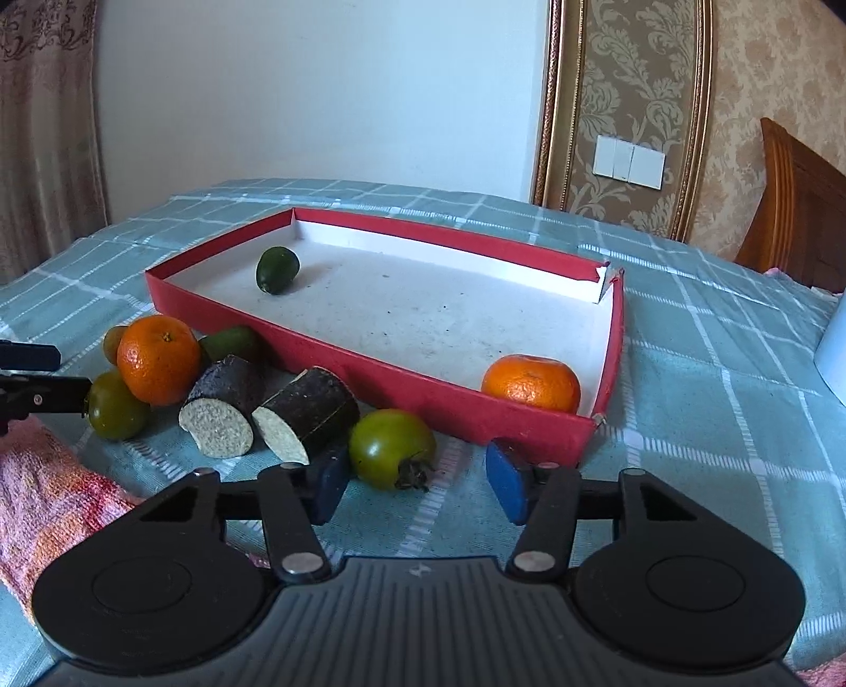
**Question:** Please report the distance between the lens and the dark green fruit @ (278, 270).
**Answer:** Estimated at 27.5 cm.

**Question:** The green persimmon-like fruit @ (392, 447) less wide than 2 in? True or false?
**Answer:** True

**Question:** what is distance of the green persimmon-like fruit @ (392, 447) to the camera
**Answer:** I'd say 14.2 cm.

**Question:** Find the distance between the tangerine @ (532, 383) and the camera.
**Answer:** I'd estimate 16.3 cm.

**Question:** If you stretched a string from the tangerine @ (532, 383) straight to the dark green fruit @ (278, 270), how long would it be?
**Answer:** 20.3 cm

